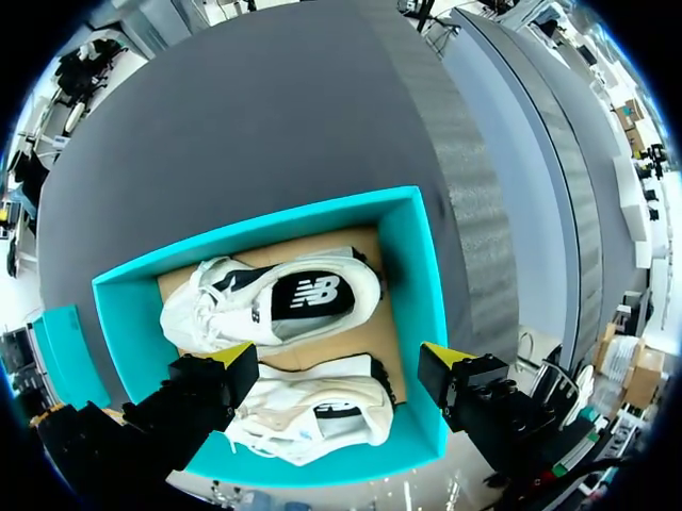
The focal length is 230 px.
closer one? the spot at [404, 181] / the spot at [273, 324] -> spot at [273, 324]
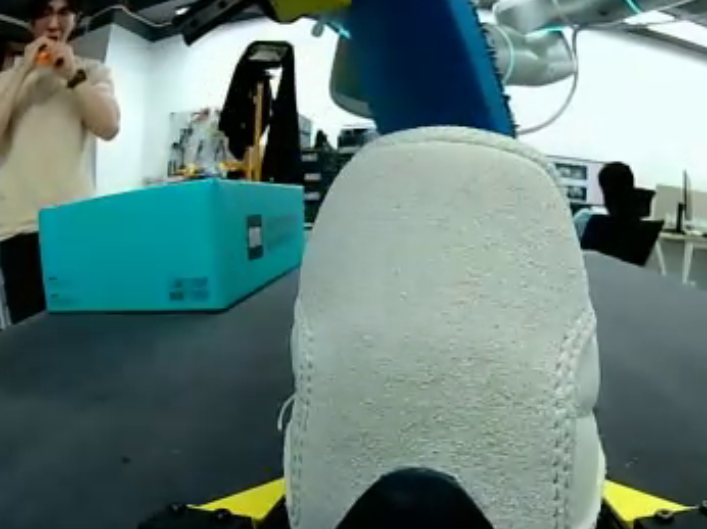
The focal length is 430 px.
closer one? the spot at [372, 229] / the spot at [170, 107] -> spot at [372, 229]
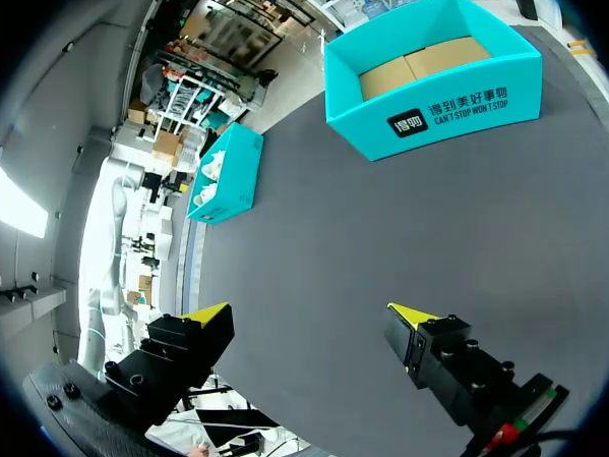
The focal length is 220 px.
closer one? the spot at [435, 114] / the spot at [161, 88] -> spot at [435, 114]
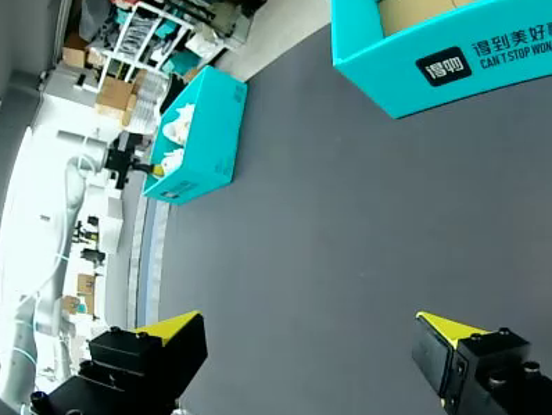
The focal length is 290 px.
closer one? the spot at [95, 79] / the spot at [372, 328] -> spot at [372, 328]
